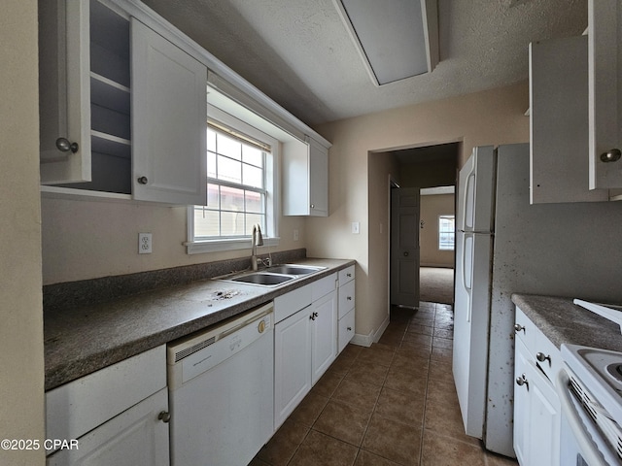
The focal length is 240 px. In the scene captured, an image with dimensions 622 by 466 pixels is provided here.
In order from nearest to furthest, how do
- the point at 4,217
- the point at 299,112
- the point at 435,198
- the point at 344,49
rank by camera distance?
the point at 4,217
the point at 344,49
the point at 299,112
the point at 435,198

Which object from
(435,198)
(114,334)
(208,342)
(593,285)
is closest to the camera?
(114,334)

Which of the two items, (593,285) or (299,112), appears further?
(299,112)

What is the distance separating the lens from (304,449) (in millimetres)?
1397

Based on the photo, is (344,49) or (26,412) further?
(344,49)

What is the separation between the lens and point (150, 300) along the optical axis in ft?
3.85

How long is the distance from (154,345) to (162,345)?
4 cm

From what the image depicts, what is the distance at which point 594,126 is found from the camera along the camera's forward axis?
0.80 meters

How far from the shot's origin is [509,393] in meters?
1.35

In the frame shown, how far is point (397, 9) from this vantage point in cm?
125

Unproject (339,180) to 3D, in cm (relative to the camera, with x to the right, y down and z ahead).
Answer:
(33, -61, 277)

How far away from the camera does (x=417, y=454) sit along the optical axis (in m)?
1.37

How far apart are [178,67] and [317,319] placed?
178cm

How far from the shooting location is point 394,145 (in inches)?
98.7

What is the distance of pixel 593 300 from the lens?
1173 millimetres

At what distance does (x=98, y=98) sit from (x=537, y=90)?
1991 mm

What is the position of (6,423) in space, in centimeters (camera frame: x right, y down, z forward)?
(-60, 37, 47)

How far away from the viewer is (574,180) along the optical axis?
1058 mm

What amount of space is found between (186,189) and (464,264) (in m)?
1.85

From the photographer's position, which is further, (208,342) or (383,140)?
(383,140)

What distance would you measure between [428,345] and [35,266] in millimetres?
3056

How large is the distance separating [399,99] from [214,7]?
5.59 ft

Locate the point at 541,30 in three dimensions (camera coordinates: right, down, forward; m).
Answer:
(1.40, -1.22, 1.46)
